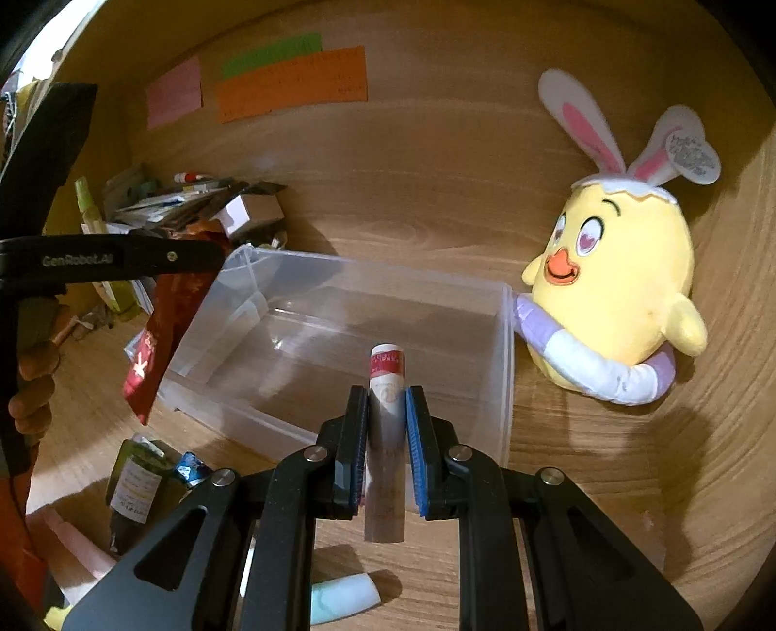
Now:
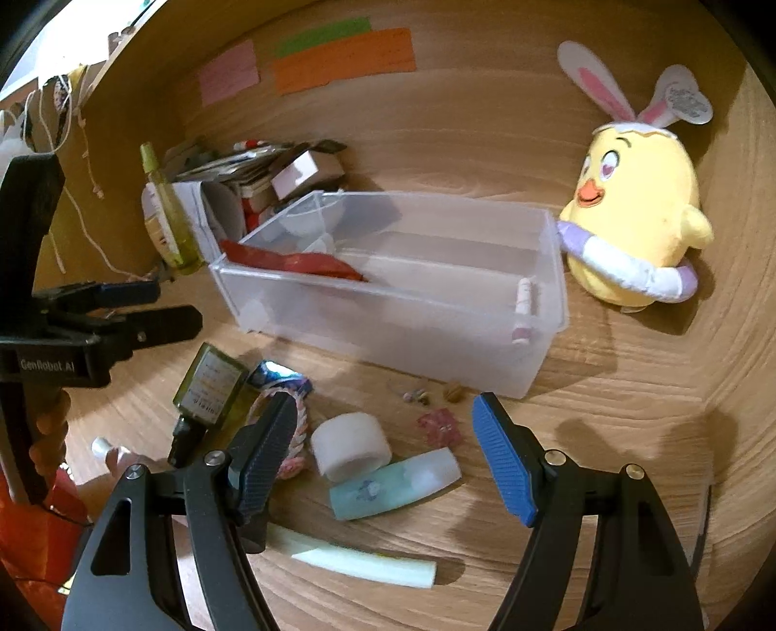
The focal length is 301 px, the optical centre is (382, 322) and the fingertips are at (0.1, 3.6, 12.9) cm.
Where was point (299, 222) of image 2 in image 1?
[229, 277]
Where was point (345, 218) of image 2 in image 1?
[278, 275]
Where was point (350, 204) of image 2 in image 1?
[284, 262]
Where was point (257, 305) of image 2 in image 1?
[179, 387]
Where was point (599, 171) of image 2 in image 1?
[576, 242]
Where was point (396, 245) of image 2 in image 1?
[334, 310]
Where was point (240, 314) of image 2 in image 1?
[164, 394]
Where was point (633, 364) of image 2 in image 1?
[587, 462]
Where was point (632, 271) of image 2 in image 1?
[601, 378]
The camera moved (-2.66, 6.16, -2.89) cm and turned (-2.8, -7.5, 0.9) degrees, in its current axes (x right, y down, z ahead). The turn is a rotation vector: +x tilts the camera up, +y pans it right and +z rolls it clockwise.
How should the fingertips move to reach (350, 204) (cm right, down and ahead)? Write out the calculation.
Same point in image 1: (284, 262)
Lens distortion: too large to triangulate
Depth by eye ≈ 31.3 cm
Right of the camera ≈ -3.5 cm
Down from the camera ≈ -13.1 cm
Offset = (right, down, depth) - fingertips = (-3.5, -13.1, 31.3) - (0.1, 3.6, 12.9) = (-3.6, -16.7, 18.4) cm
Would the fingertips close on that exact spot? no
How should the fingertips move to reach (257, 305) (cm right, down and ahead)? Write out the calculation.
Same point in image 1: (179, 387)
Lens distortion: too large to triangulate
Depth by eye ≈ 23.3 cm
Right of the camera ≈ -10.4 cm
Down from the camera ≈ -1.4 cm
Offset = (right, down, depth) - fingertips = (-10.4, -1.4, 23.3) - (0.1, 3.6, 12.9) = (-10.5, -5.0, 10.4) cm
Would the fingertips close on that exact spot? no
